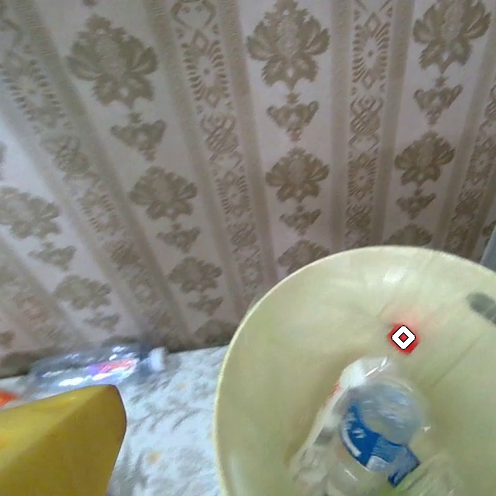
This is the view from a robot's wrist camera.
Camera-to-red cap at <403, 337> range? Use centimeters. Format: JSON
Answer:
{"answer_cm": 42.2}
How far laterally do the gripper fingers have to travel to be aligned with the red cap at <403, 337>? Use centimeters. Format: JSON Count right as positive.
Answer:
{"right_cm": 9.9}
